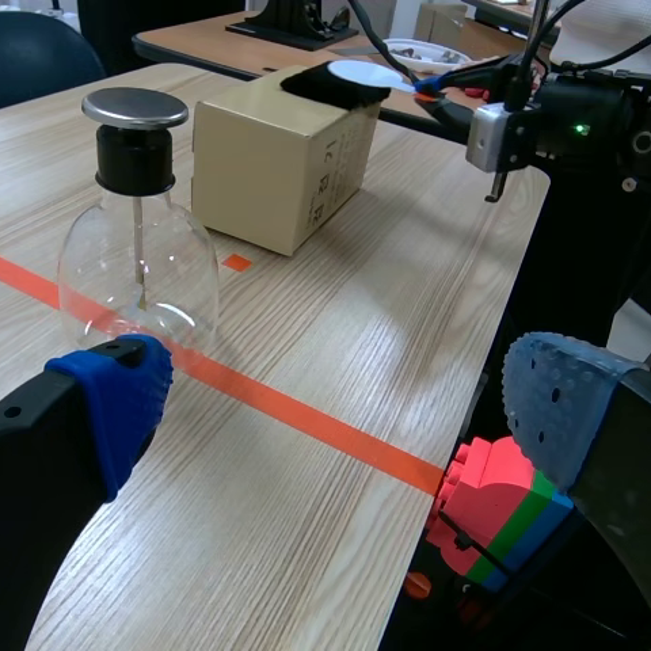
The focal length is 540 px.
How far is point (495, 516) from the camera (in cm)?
26.0
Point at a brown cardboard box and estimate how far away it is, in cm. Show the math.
Location: (281, 156)
Opposite edges: (245, 239), (295, 97)
Apparent span = √((295 − 245)² + (239 − 97)²) = 151 px
Actual span ≈ 12.1 cm
Distance from the camera = focal length × actual span / apparent span = 540 × 12.1 / 151 = 43.3 cm
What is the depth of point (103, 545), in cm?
24.7
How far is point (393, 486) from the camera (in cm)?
29.1
